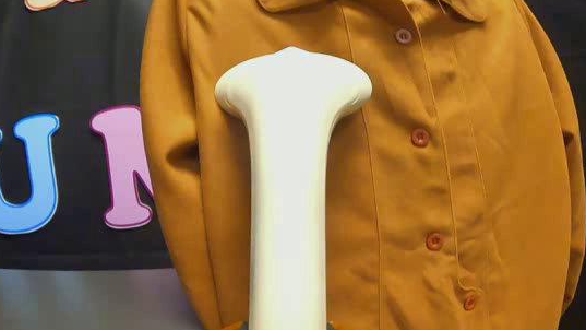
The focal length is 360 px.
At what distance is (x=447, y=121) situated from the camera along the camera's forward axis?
0.285m

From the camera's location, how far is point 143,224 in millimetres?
778

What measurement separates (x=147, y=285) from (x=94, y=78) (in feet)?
2.049

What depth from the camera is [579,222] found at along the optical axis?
1.020 feet

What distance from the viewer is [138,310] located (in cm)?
30.3

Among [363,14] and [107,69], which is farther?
[107,69]

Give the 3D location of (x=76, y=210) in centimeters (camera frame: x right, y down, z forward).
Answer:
(-51.4, 11.9, 73.5)

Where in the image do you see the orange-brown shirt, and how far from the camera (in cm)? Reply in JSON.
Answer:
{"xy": [457, 141], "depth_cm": 28.5}

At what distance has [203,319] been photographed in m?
0.268

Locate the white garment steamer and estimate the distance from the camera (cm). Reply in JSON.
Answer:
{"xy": [288, 228], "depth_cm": 13.5}

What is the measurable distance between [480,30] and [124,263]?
2.849ft

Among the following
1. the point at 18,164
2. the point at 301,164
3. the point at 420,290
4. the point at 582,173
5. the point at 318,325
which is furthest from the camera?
the point at 18,164

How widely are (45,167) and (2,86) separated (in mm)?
280

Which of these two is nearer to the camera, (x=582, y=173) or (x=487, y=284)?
(x=487, y=284)

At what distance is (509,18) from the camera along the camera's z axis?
302 millimetres

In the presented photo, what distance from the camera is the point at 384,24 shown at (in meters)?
0.279

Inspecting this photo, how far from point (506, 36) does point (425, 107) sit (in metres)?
0.146

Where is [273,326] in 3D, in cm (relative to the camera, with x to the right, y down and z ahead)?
(-0.7, 6.5, 11.5)

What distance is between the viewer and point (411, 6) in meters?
0.283
